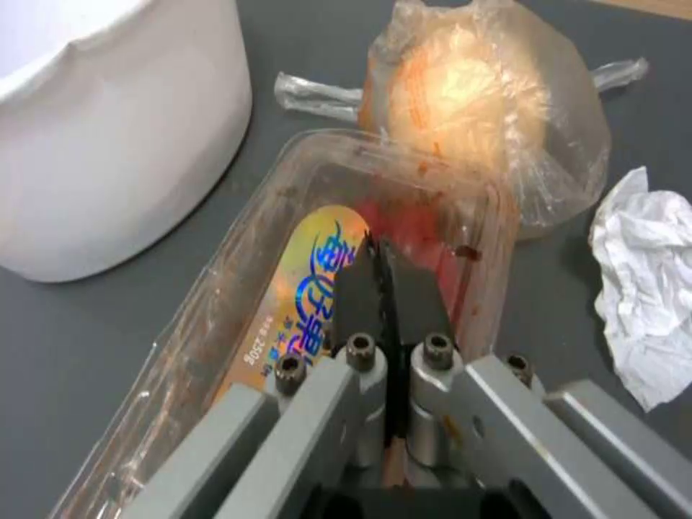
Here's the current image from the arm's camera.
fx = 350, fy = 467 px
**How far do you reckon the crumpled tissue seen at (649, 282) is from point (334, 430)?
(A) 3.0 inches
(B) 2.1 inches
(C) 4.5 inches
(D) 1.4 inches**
C

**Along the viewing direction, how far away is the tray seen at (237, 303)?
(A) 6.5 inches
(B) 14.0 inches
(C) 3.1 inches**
A

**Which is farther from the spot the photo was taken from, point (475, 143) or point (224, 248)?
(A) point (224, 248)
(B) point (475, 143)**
A

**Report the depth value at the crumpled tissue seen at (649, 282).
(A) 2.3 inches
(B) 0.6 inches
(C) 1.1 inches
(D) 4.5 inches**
D

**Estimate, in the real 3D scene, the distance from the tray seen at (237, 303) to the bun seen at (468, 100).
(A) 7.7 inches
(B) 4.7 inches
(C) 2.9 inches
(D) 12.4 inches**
B

